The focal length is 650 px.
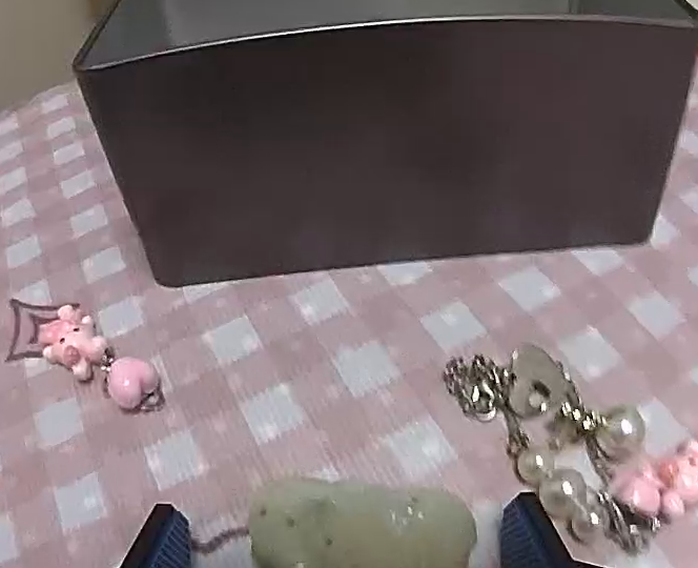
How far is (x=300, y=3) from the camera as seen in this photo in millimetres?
209

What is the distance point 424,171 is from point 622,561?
0.097 m

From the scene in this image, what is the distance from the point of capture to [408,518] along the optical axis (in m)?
0.116

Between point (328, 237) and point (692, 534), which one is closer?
point (692, 534)

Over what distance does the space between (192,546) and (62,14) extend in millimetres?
937

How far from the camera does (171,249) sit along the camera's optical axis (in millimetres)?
165

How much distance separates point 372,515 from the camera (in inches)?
4.58

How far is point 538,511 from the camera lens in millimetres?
105

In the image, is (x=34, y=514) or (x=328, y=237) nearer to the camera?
(x=34, y=514)

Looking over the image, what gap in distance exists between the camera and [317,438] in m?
0.138

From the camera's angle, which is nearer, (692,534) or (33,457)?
(692,534)

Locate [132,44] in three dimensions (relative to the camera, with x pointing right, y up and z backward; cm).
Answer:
(-5.8, 6.7, -16.4)

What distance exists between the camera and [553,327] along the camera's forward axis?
154 millimetres

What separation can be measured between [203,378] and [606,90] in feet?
0.380

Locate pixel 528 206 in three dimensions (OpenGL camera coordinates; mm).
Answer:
(45, 20, -161)

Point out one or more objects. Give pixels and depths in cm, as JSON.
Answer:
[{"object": "pale green jade pendant", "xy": [368, 567], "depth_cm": 10.9}, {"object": "dark metal tin", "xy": [394, 167], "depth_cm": 15.1}, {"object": "pink bear charm", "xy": [84, 351], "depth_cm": 15.8}]

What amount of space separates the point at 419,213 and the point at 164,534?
0.097 meters

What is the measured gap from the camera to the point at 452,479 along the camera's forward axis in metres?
0.129
